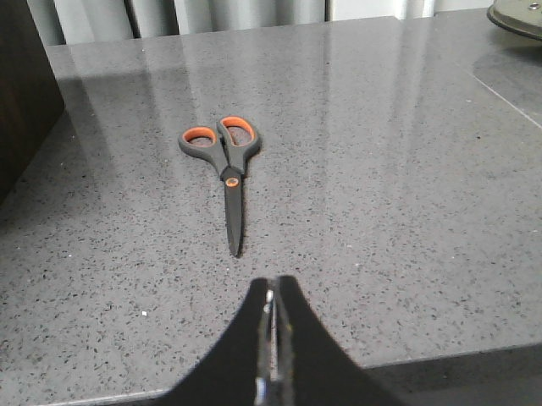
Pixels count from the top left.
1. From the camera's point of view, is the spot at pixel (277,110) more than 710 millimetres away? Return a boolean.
False
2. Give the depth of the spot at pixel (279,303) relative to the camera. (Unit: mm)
96
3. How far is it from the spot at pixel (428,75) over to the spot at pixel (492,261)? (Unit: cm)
32.3
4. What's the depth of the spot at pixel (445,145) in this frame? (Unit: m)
0.399
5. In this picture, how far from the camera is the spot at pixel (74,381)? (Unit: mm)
227
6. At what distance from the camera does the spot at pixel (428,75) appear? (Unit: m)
0.532
